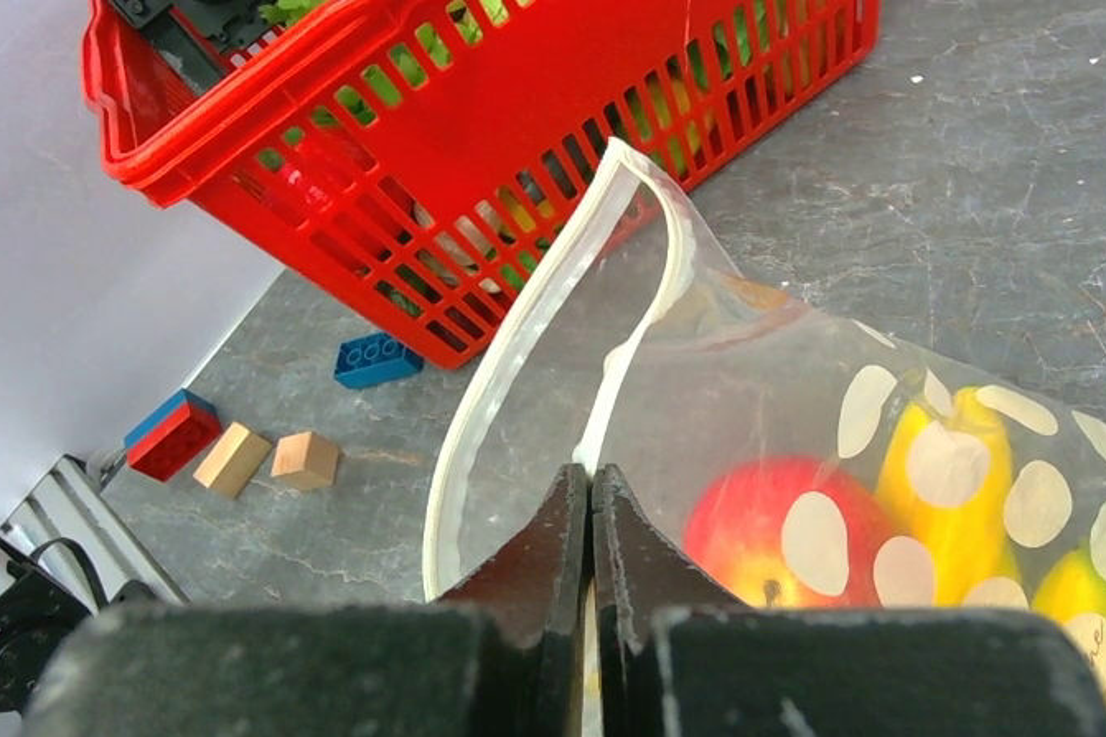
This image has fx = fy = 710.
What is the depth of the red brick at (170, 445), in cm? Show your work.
Physical size ≈ 6.9 cm
Opposite edges: (141, 472), (209, 412)
Size in pixels = √((209 - 141)² + (472 - 412)²) = 91 px
Distance from the camera = focal length × physical size / size in pixels = 710 × 6.9 / 91 = 53.8 cm
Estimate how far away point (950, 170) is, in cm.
42.4
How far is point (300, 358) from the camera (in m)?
0.584
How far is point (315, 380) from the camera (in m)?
0.564
